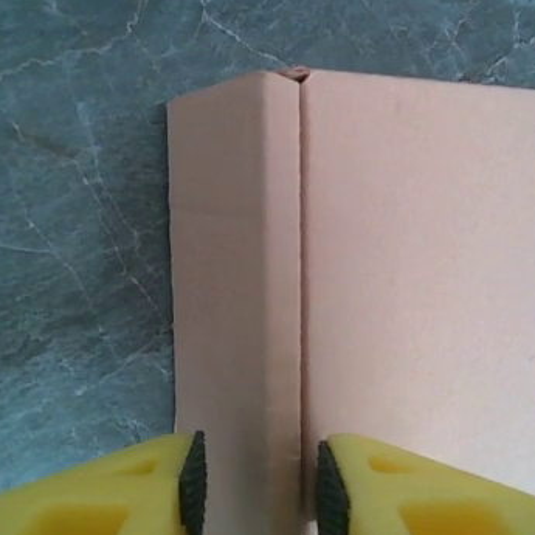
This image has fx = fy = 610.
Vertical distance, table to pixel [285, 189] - 0.040 meters.
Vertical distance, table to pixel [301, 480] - 0.040 meters.
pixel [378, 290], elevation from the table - 0.039 meters.
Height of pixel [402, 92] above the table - 0.039 meters.
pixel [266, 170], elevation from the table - 0.039 meters.
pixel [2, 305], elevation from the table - 0.000 meters.
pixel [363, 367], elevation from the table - 0.040 meters.
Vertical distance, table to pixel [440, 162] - 0.040 meters.
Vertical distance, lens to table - 0.115 meters.
